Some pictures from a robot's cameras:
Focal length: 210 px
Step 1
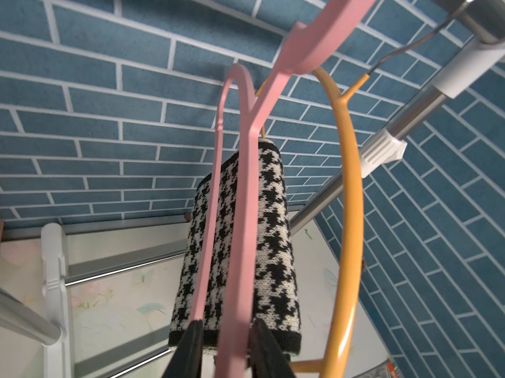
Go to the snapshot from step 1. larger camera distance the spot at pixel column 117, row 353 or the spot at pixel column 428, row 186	spot at pixel column 428, row 186
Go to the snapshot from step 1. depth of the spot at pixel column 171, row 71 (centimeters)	27
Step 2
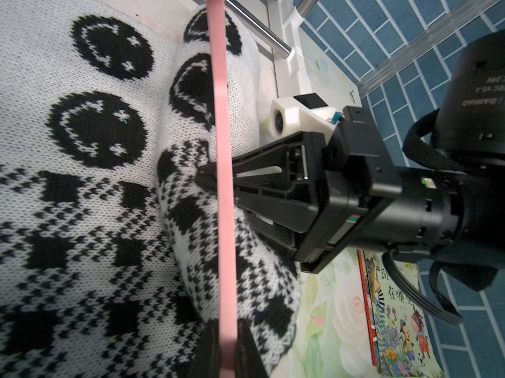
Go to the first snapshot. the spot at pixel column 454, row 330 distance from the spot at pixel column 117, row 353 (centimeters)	71
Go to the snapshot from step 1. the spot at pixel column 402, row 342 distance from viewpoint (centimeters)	60
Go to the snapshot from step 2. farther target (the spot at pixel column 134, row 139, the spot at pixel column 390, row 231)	spot at pixel column 134, row 139
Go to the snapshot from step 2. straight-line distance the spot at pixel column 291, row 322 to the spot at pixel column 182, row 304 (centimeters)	7
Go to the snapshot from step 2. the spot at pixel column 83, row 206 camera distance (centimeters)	12
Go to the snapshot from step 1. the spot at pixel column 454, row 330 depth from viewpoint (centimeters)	52
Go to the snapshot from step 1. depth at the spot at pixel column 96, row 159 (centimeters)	32
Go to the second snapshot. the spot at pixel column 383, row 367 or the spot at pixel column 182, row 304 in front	spot at pixel column 182, row 304
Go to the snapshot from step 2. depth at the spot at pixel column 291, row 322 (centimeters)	13
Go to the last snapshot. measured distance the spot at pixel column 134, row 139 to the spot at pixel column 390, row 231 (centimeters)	18
